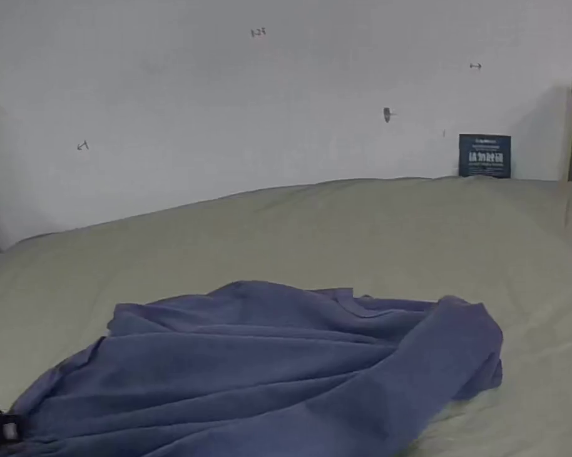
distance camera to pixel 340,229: 66.3 cm
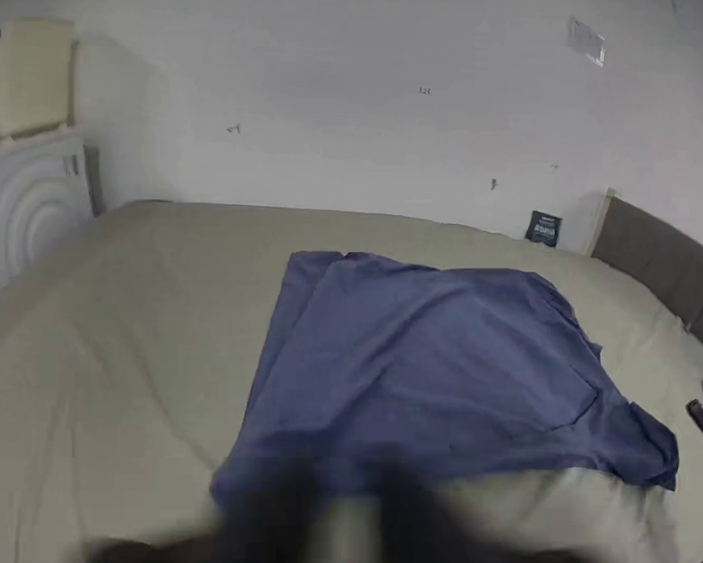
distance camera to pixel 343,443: 24.4 cm
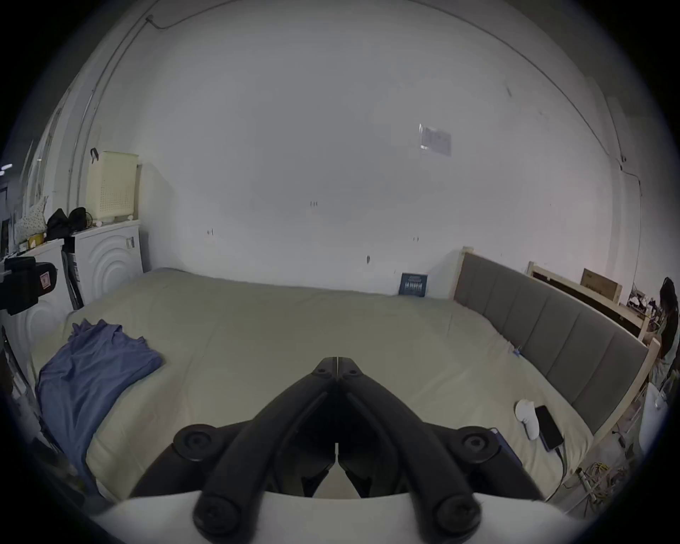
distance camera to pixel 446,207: 107.2 cm
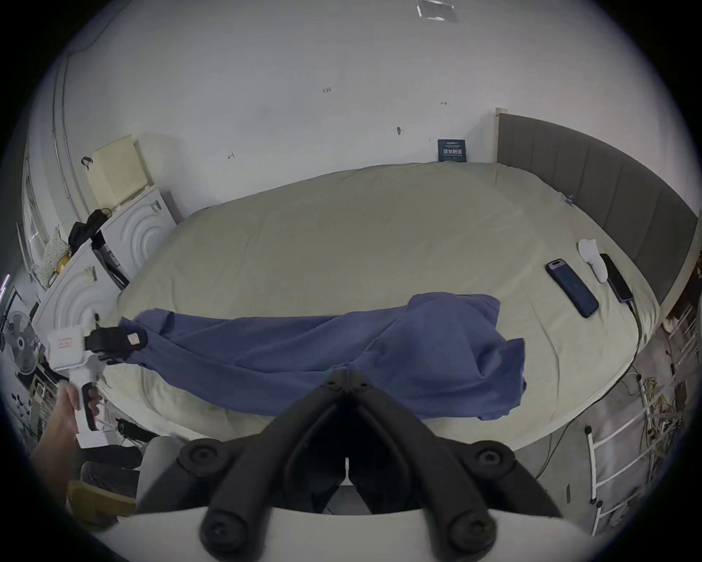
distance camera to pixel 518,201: 48.6 cm
